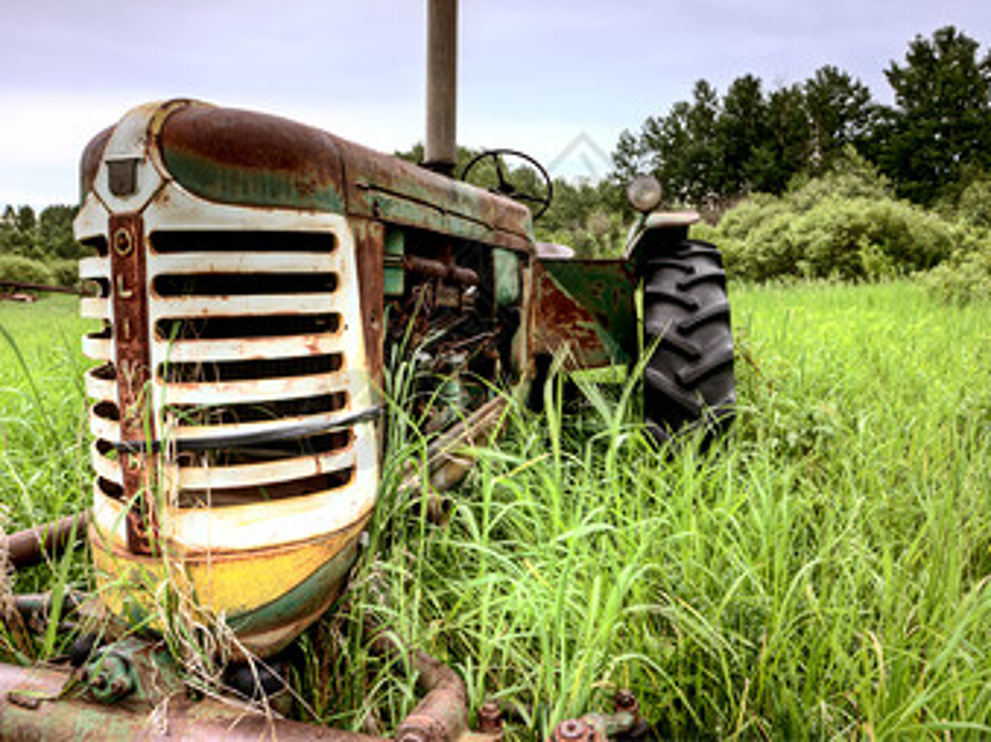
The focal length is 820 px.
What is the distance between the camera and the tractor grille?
Around 133 cm
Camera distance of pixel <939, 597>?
Around 170 cm
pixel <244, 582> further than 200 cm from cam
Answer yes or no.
No
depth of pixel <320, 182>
Around 145 cm
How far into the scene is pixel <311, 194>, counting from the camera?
Around 143 cm
